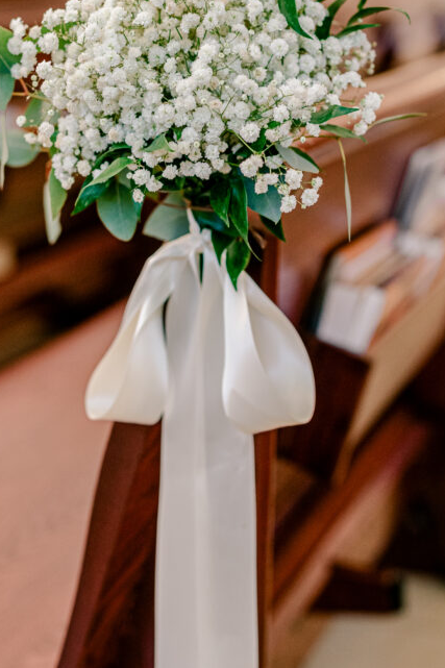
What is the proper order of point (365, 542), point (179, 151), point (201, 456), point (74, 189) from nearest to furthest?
point (179, 151) < point (201, 456) < point (365, 542) < point (74, 189)

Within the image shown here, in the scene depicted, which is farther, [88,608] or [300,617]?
[300,617]

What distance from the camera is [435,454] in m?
2.18

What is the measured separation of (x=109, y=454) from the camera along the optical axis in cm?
102

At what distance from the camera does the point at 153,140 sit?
0.89 meters

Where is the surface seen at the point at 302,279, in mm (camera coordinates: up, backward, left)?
(61, -1237, -90)

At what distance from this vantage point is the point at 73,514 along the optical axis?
147 centimetres

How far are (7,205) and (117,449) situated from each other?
1881 millimetres

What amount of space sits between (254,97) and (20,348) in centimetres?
240

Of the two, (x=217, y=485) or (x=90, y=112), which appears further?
(x=217, y=485)

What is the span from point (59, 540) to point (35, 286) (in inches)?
64.3

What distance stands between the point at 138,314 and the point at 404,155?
744 millimetres

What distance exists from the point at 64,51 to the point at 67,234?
2157 mm

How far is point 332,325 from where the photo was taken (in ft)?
4.39

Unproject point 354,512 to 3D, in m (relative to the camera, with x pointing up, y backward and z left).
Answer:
(-0.29, -1.80, -0.21)

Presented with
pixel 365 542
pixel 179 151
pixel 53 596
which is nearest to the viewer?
pixel 179 151

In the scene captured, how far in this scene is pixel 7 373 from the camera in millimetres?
1881

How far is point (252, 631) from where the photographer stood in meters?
1.09

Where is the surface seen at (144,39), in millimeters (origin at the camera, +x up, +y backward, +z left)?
(235, -868, 62)

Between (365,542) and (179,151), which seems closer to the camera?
(179,151)

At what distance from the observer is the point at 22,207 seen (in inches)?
114

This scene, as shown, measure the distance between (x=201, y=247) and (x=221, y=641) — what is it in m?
0.39

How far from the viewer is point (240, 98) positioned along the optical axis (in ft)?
2.85
